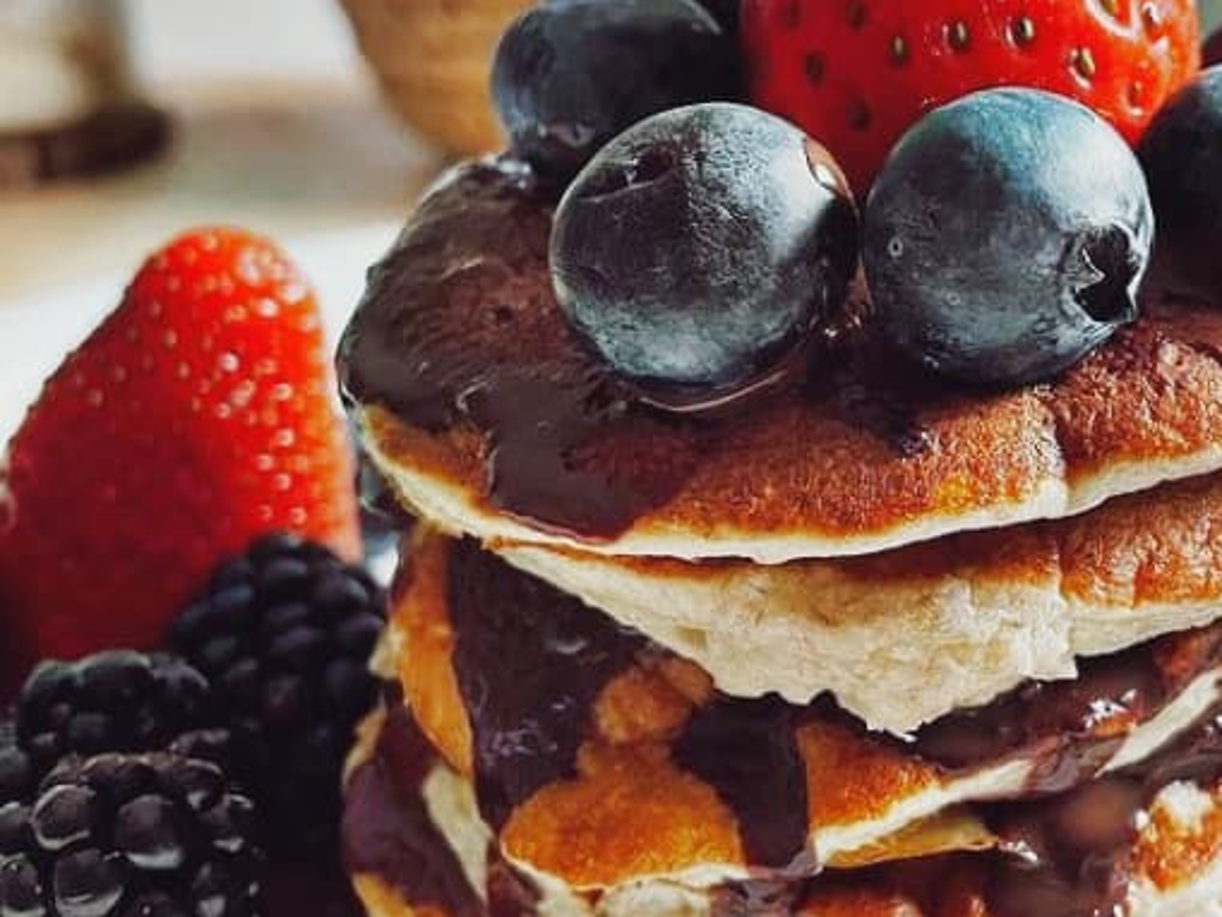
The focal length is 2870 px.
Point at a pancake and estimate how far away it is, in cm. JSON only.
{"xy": [858, 411], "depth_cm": 16.1}
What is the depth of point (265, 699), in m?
0.206
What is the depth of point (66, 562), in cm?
22.1
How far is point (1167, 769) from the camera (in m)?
0.177
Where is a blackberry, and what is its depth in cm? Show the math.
Location: (286, 678)
Opposite edges: (277, 534), (301, 855)
Size in the image = √((301 − 277)² + (855 − 534)²) = 322 px
Actual size ≈ 2.3 cm
Distance from the camera = focal length × actual size ÷ size in the image = 2870 × 2.3 ÷ 322 = 20.5 cm
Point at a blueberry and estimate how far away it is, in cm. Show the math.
Location: (702, 250)
Opposite edges: (589, 339), (827, 152)
Size in the image = √((827 − 589)² + (339 − 152)²) = 303 px
Actual size ≈ 1.6 cm
Distance from the camera = focal length × actual size ÷ size in the image = 2870 × 1.6 ÷ 303 = 15.2 cm
